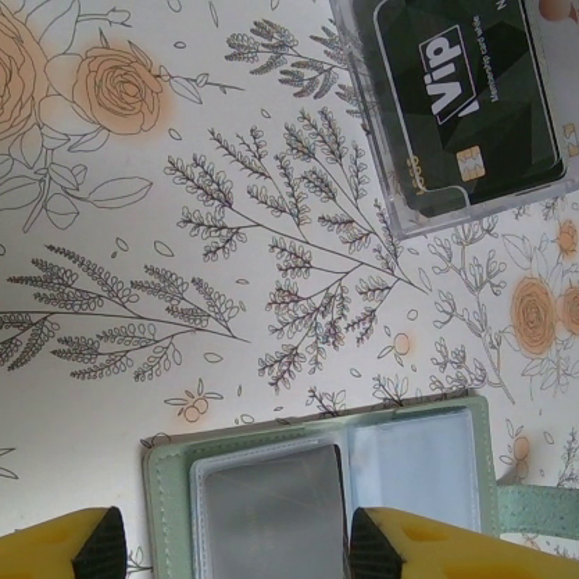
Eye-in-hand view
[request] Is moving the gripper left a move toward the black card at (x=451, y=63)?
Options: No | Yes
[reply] No
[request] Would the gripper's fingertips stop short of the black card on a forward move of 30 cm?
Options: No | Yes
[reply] No
